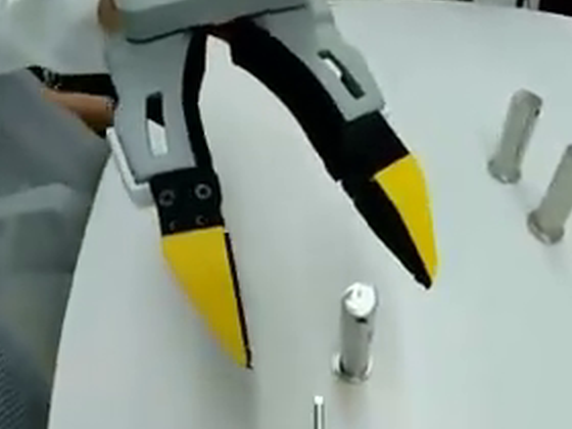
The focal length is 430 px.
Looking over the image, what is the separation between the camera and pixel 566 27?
1.557 ft

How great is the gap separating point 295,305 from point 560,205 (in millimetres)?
165

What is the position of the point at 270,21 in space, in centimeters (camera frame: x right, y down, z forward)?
(-0.6, -8.0, 16.5)

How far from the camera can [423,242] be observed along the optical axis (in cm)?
15.3

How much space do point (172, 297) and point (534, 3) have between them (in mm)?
2231

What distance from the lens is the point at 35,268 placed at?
0.876ft

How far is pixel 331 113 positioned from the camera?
0.538 ft

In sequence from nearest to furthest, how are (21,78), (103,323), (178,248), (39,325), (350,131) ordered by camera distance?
(178,248), (350,131), (103,323), (39,325), (21,78)

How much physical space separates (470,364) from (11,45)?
294 millimetres

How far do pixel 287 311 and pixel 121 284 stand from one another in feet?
0.337

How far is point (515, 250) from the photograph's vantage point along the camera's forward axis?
0.233 meters

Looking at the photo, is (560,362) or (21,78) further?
(21,78)

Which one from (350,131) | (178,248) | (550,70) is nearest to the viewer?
(178,248)

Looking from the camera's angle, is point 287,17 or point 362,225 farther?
point 362,225

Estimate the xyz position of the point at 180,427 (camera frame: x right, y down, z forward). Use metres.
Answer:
(-0.051, 0.099, 0.182)

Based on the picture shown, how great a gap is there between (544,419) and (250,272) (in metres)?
0.175

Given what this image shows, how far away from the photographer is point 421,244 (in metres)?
0.153

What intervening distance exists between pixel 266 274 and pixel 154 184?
11.2 cm

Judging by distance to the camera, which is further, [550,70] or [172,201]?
[550,70]

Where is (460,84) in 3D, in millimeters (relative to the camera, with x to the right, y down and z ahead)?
(153, -123, 358)

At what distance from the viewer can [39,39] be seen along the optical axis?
0.190m

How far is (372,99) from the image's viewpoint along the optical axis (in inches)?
6.49

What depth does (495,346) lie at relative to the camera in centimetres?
19.4
